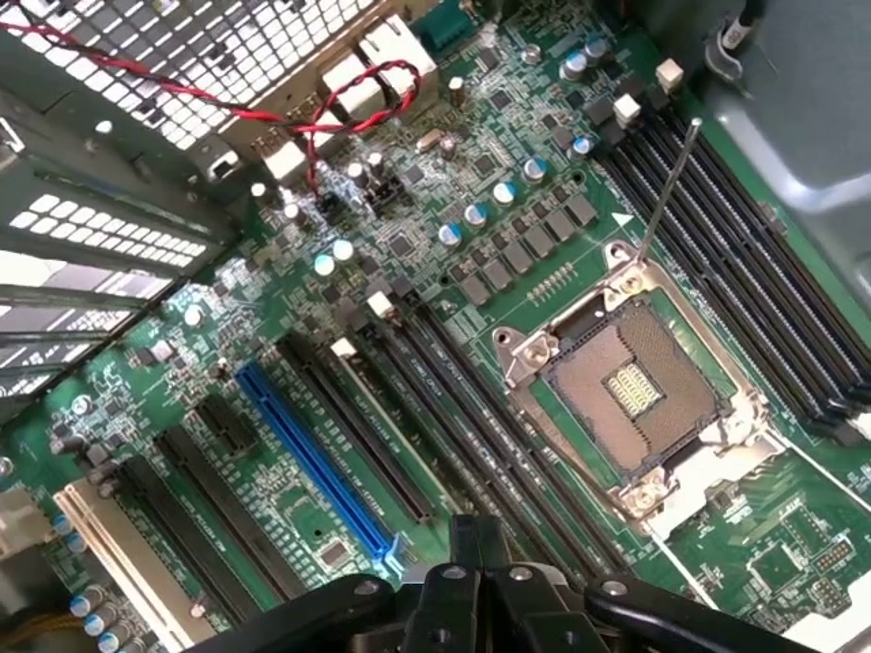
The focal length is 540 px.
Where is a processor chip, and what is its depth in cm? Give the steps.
Position in the image: (628, 380)
Edge pixels: (592, 335), (679, 448)
Size in pixels = √((679 − 592)² + (448 − 335)²) = 143 px
Actual size ≈ 5.6 cm
Depth = focal length × actual size ÷ size in pixels = 540 × 5.6 ÷ 143 = 21.1 cm
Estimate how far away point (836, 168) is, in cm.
18.2
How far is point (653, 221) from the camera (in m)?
0.183
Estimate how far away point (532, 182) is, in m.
0.211
